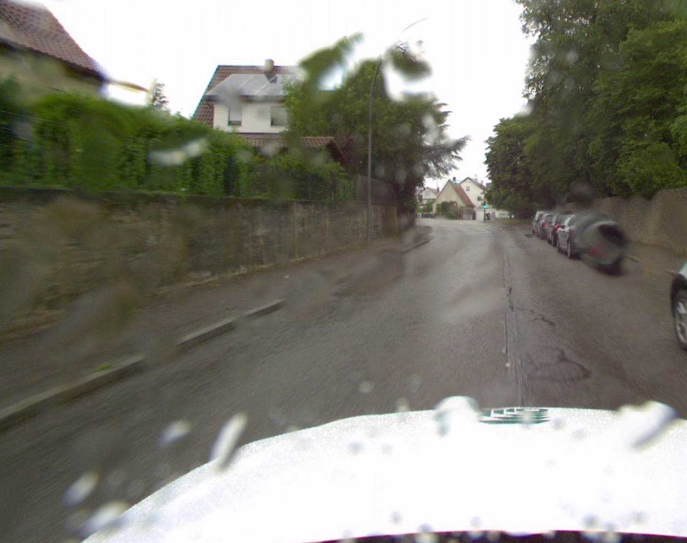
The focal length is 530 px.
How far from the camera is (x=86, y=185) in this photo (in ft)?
29.7

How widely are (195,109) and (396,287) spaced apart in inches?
1153

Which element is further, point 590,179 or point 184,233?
point 590,179

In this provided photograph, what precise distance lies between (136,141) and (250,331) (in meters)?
4.50

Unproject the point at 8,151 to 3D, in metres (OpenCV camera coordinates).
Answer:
(-4.49, -1.76, 9.04)

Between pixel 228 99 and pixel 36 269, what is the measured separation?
1122 inches

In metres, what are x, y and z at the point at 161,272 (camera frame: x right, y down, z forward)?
(-2.88, -0.04, 10.36)

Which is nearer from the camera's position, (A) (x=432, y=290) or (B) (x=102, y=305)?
(B) (x=102, y=305)

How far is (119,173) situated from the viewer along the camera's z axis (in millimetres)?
9631

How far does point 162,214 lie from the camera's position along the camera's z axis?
34.2ft

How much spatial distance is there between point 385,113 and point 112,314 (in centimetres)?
1888

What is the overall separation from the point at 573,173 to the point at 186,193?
31.2 m

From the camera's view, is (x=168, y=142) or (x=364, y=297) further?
(x=168, y=142)

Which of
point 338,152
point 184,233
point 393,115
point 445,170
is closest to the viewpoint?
point 184,233

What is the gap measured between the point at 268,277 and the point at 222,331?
4.93 meters

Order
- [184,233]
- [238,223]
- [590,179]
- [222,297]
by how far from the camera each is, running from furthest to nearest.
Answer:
1. [590,179]
2. [238,223]
3. [184,233]
4. [222,297]

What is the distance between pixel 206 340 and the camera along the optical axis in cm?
733

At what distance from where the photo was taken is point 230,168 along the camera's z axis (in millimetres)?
12880

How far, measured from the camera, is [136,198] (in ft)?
32.4

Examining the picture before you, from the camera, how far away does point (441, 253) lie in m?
19.5

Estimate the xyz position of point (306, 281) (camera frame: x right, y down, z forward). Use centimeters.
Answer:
(-65, 17, 1235)

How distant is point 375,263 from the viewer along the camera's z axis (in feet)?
51.9

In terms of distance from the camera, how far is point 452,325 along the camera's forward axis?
284 inches
